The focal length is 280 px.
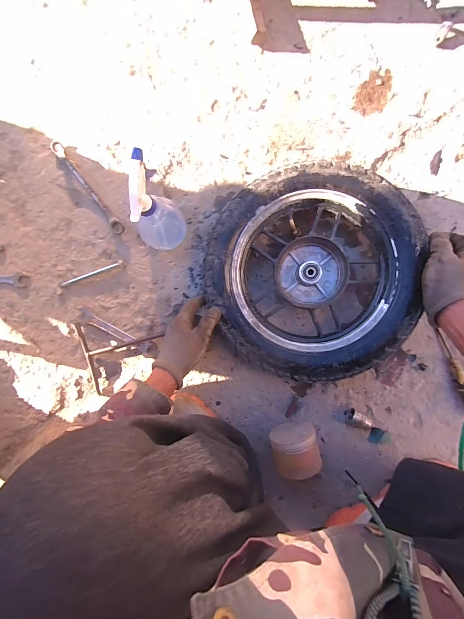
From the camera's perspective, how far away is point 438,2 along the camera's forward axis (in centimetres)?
49.4

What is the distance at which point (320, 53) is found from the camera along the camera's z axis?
51.4 centimetres

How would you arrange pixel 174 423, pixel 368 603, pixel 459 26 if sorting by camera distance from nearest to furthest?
pixel 368 603
pixel 174 423
pixel 459 26

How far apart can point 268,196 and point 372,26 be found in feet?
1.241

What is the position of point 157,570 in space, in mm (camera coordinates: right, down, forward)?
(-38, 133, 140)

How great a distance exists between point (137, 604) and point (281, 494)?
1.616 ft

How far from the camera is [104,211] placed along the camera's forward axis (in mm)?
547

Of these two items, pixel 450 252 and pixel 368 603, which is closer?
pixel 368 603

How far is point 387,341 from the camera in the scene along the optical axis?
1.460 ft

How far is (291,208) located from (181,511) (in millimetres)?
451

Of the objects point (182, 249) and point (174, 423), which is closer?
point (174, 423)

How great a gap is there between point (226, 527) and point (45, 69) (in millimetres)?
808

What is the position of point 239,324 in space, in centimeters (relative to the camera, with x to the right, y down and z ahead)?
(1.4, 2.5, 48.1)

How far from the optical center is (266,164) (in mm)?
533

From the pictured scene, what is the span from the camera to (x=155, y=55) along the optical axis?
53.5 cm

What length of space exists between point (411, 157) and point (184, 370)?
565 mm

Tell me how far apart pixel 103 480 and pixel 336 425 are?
1.629ft

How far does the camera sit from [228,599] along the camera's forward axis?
0.147m

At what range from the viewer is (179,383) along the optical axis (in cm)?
43.4

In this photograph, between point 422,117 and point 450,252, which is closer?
point 450,252

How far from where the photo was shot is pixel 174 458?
191 millimetres

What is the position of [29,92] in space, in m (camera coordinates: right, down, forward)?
(-0.404, -0.432, 0.550)

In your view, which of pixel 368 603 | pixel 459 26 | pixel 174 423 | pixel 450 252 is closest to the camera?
pixel 368 603
